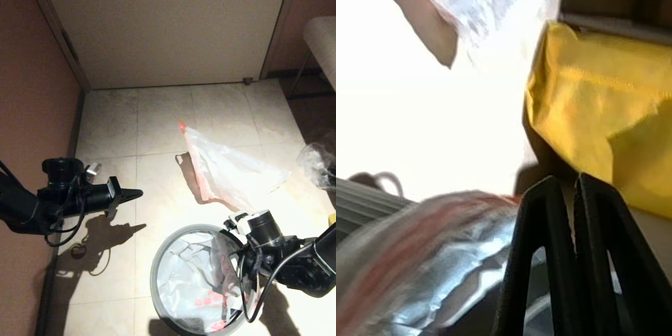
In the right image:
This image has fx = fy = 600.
In this picture, how far from the camera is the yellow tote bag at 663,124 in metres? Answer: 0.771
I'm trying to tell which is farther from the camera, the surface at 492,79 or the surface at 415,64. Answer: surface at 492,79
Tell me how far into the scene the surface at 347,20 sits, measured from the camera. Answer in metres. Answer: 0.528
Less than 0.3 metres from the camera: is that where the surface at 427,107 is? Return a boolean. Answer: false
the depth at the surface at 462,108 in metres? Answer: 0.719
How much distance separates the camera from the surface at 515,119 in metres? Answer: 0.838
How far into the scene is the surface at 454,7, counting from the camera in metres? Answer: 0.530
